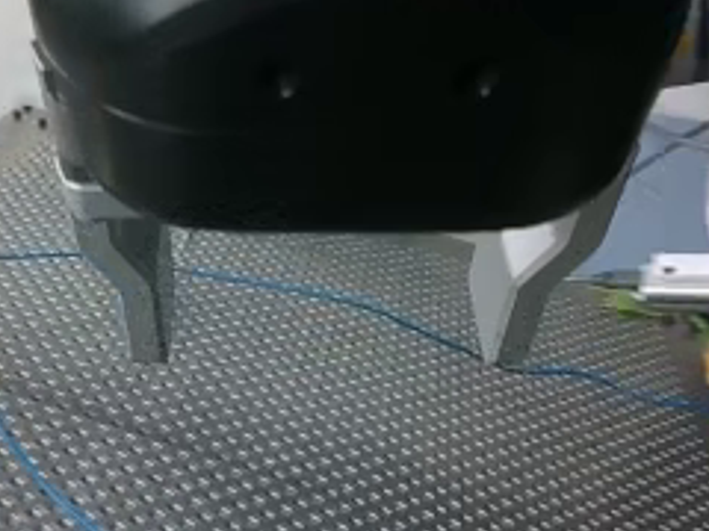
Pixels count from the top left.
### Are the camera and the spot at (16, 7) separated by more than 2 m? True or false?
False.

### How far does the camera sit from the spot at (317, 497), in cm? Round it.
I'd estimate 62 cm.

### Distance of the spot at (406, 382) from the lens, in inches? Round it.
The depth is 31 in.

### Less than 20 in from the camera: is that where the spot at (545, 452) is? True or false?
False.

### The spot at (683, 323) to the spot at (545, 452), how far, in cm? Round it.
Approximately 38 cm.

